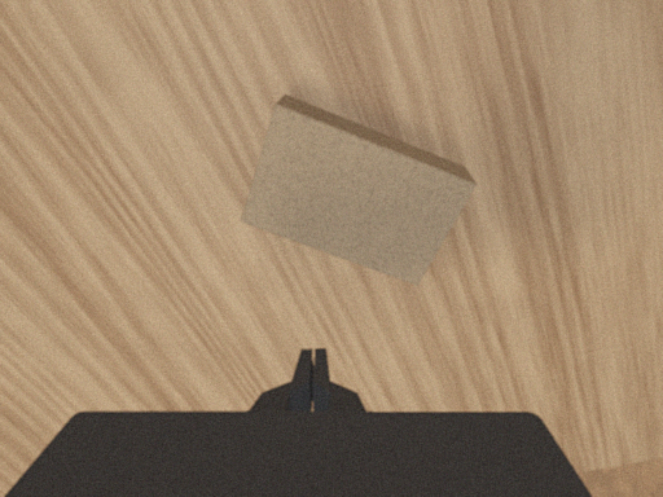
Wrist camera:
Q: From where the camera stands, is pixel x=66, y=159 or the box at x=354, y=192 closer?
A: The box at x=354, y=192.
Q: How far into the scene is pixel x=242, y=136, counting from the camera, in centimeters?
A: About 22.3 cm.
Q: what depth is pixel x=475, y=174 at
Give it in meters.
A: About 0.225 m.
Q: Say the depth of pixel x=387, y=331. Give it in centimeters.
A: About 28.1 cm.
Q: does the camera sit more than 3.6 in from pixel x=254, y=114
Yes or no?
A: Yes.
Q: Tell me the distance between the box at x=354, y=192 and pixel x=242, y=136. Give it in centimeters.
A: About 7.0 cm.
